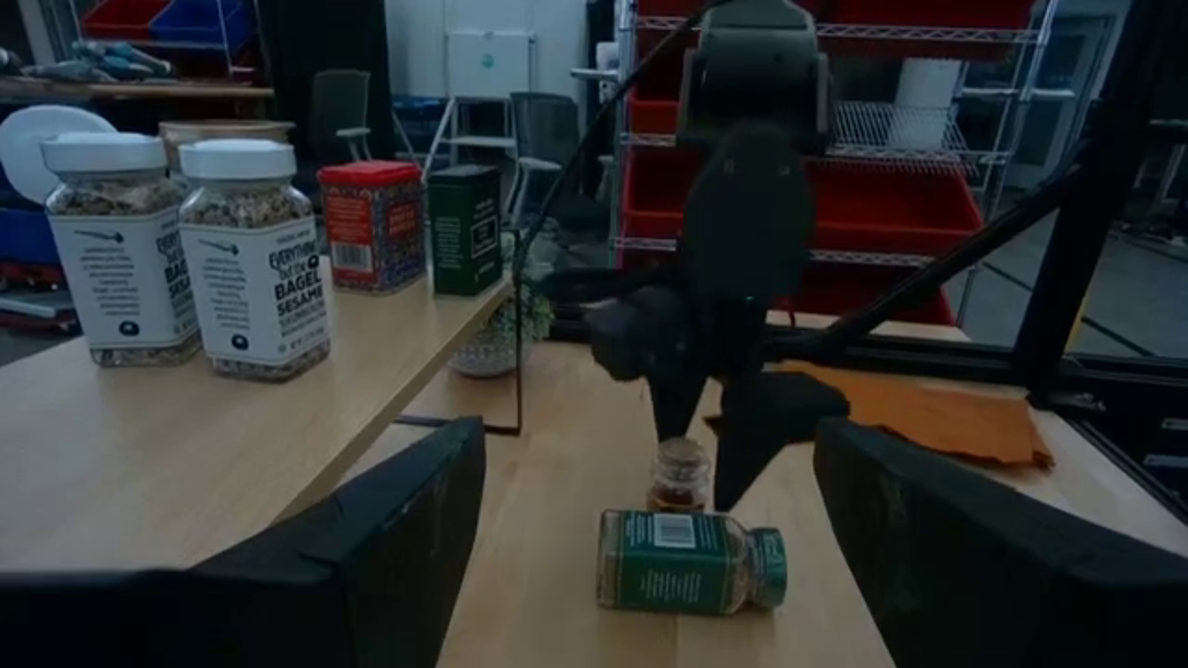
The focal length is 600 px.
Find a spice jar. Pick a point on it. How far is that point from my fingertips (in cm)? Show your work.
Where the fingertips would meet: at (654, 444), depth ≈ 11.0 cm
Spice jar: at (249, 234), depth ≈ 25.6 cm
Ahead = object depth - fingertip depth = 25.6 - 11.0 = 14.6 cm
Right of the fingertips ≈ -16.0 cm
Down from the fingertips ≈ -6.4 cm
Total distance = √(ahead² + right² + down²) = √(14.6² + (-16.0)² + (-6.4)²) = 22.6 cm
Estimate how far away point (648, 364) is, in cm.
33.1
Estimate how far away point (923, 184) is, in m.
2.098
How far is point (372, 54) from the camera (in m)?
3.755
